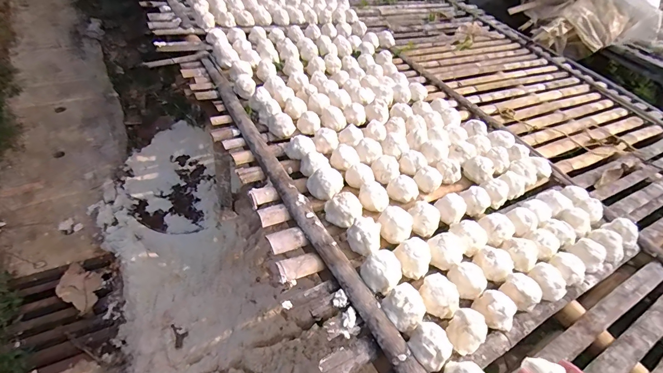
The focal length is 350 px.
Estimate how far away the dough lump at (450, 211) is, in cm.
86.3
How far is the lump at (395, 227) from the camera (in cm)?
78.3
